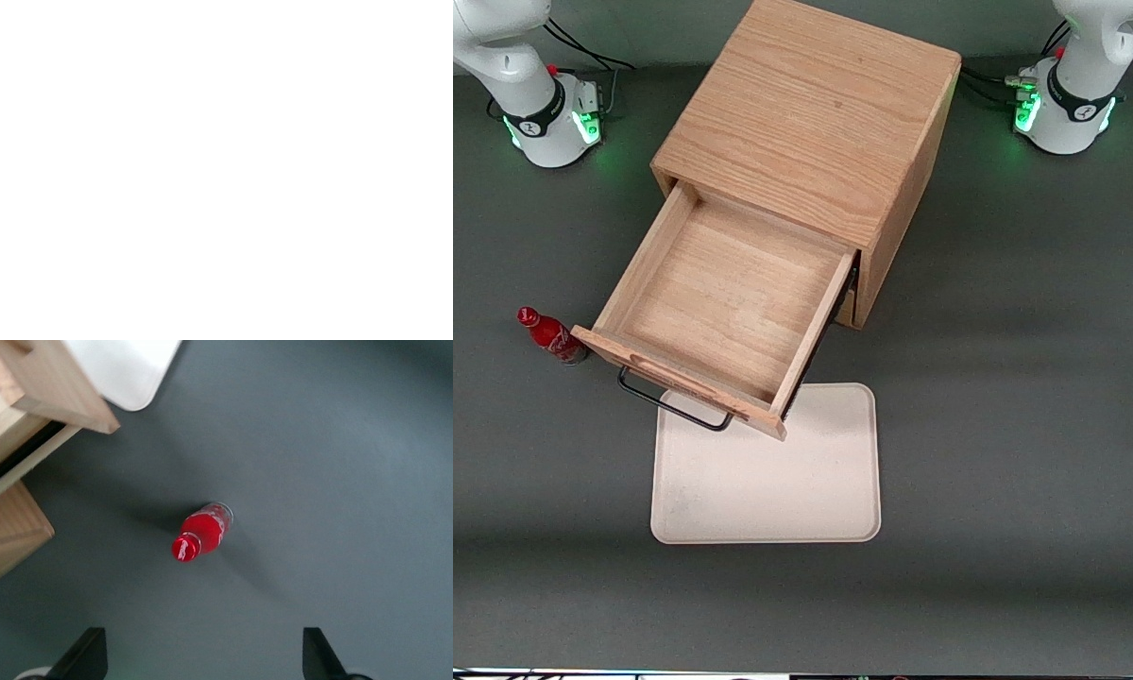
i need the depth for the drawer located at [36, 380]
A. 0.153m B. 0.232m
B
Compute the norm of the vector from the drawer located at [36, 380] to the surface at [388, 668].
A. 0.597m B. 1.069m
A
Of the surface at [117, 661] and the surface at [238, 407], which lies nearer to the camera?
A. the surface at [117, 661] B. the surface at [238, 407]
B
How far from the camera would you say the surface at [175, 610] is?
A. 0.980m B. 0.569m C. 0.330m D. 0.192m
B
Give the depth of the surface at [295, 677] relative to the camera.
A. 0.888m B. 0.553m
B
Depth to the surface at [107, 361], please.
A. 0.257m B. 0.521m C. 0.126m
B
